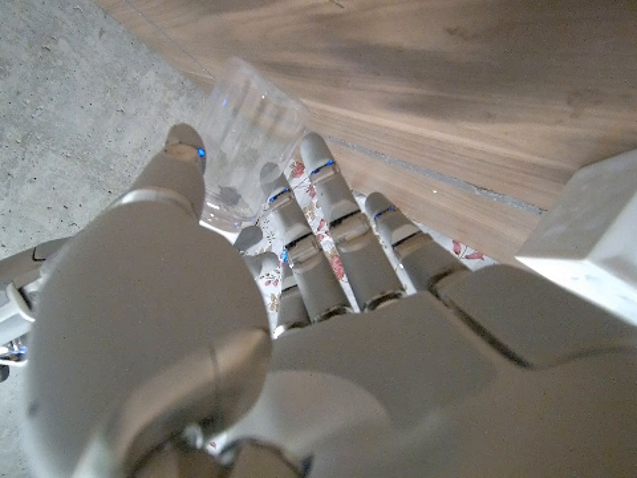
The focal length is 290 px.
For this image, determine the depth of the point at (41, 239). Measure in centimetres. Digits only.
57.6
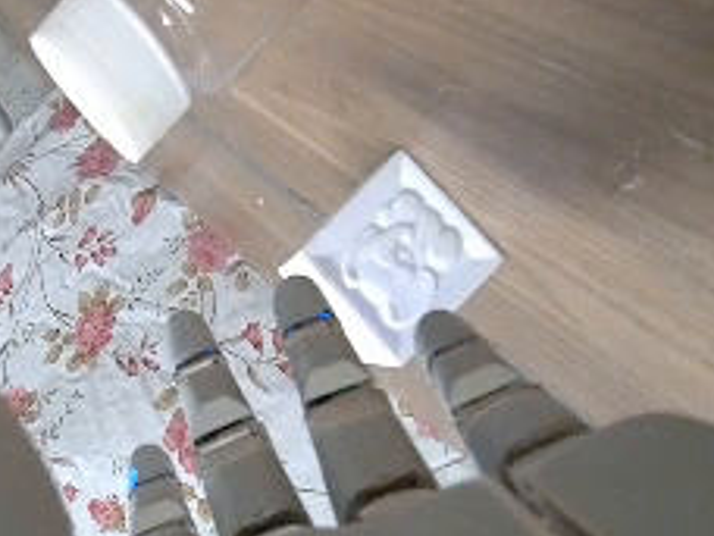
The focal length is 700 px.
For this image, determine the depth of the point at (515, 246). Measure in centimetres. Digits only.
27.3
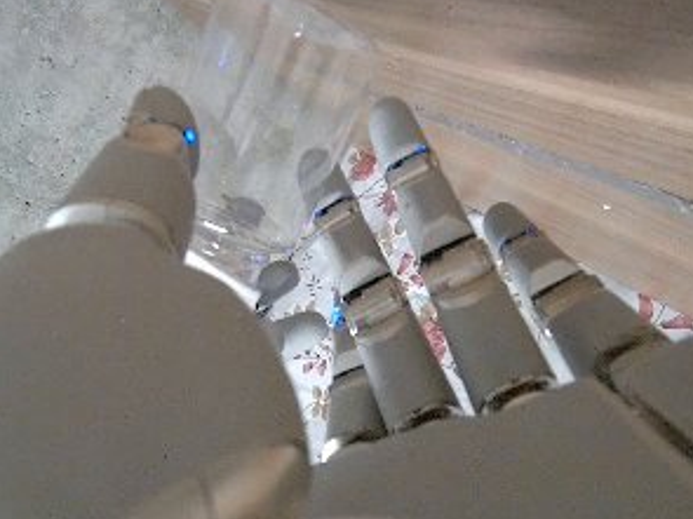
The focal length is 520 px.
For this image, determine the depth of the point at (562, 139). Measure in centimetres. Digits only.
28.2
